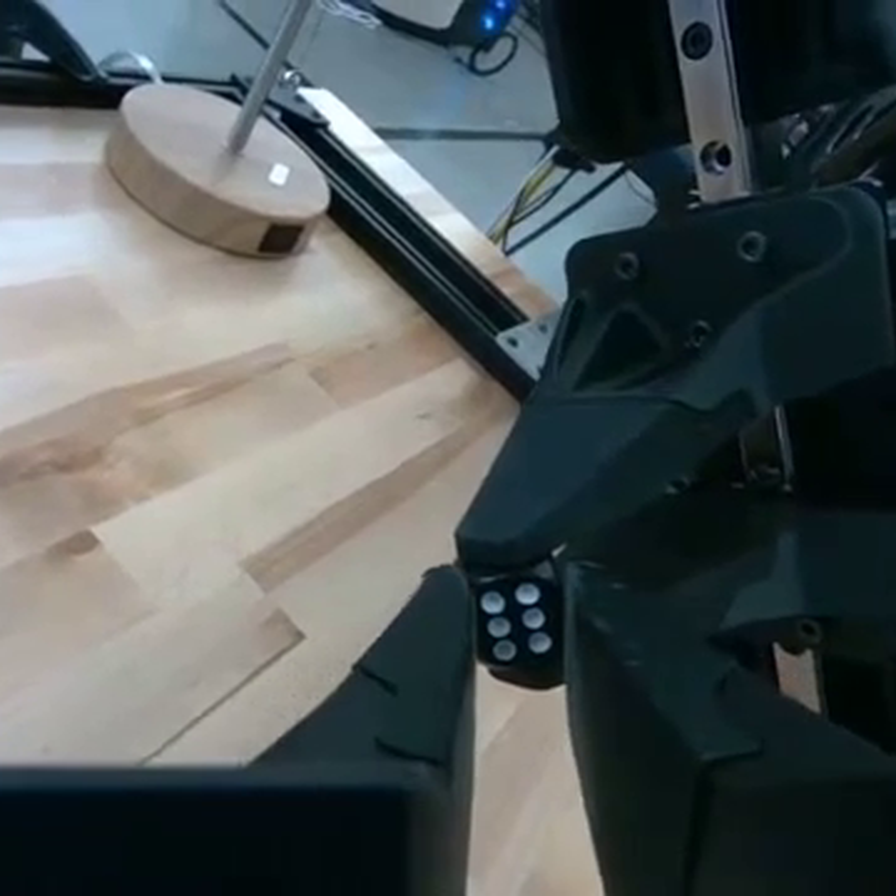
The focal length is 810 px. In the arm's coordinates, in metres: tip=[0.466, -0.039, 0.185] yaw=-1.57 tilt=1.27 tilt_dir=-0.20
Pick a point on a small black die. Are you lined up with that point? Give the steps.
Small black die: at (516, 620)
Spot straight below the gripper: (522, 595)
Gap right in the image ≈ 0.000 m
Gap up in the image ≈ -0.004 m
Image right, in the arm's axes = (cos(yaw), sin(yaw)) = (cos(-1.57), sin(-1.57)) = (0.001, -1.000)
Image up, in the arm's axes = (-sin(yaw), cos(yaw)) = (1.000, 0.001)
Move = gap right × image right + gap up × image up = 0.000 × (0.001, -1.000) + (-0.004) × (1.000, 0.001) = (-0.004, 0.000) m
Goal = tip + move = (0.466, -0.039) + (-0.004, 0.000) = (0.462, -0.039) m
Length of the move = √((-0.004)² + 0.000²) = 0.004 m
Lined up (within 0.02 m)? 0.004 < 0.02, so yes
